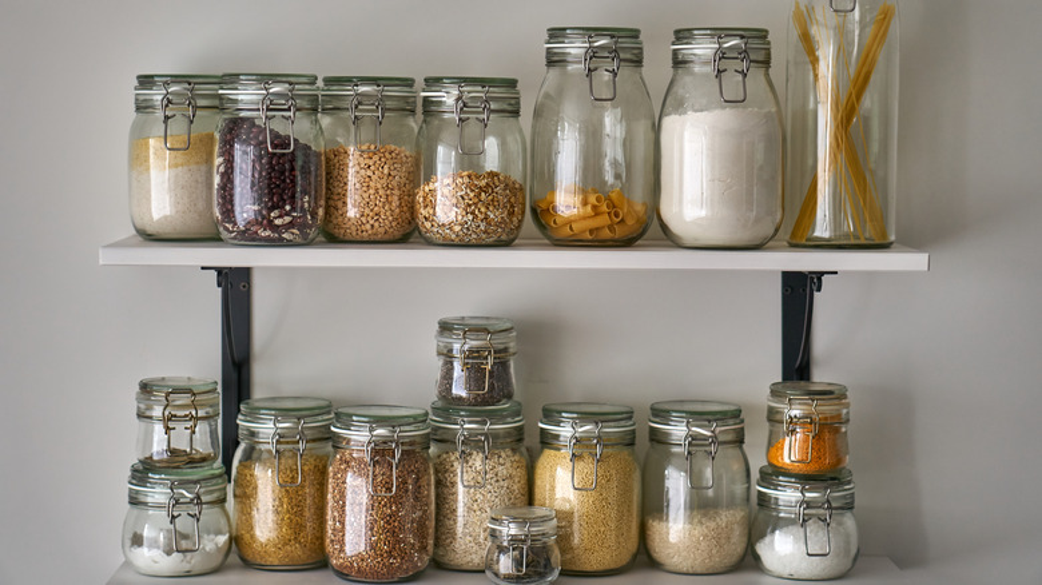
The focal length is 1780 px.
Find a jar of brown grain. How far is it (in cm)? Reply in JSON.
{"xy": [369, 158], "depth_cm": 177.3}
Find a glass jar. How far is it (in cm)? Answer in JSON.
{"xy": [592, 139], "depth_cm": 178.1}
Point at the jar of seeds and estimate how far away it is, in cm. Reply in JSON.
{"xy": [380, 494], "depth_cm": 177.8}
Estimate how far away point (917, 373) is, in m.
1.933
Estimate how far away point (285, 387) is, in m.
1.941
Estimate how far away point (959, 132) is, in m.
1.910
